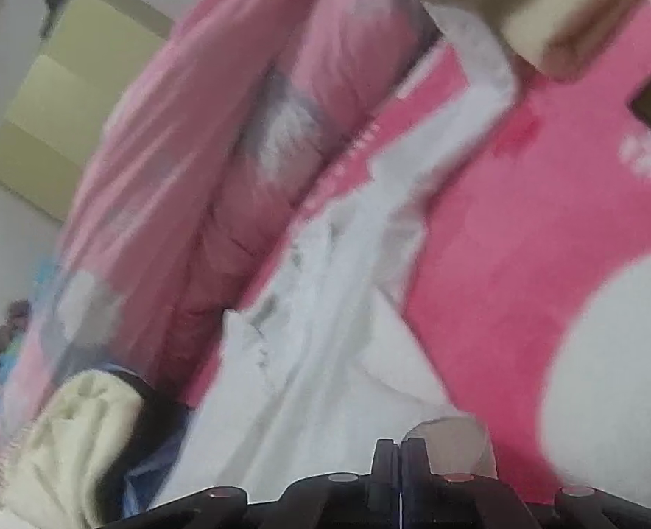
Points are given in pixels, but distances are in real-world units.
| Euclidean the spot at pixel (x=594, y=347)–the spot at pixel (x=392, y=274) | 9 inches |
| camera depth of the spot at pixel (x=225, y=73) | 32 inches |
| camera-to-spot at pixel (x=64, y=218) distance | 98 inches |
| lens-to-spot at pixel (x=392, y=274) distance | 16 inches |
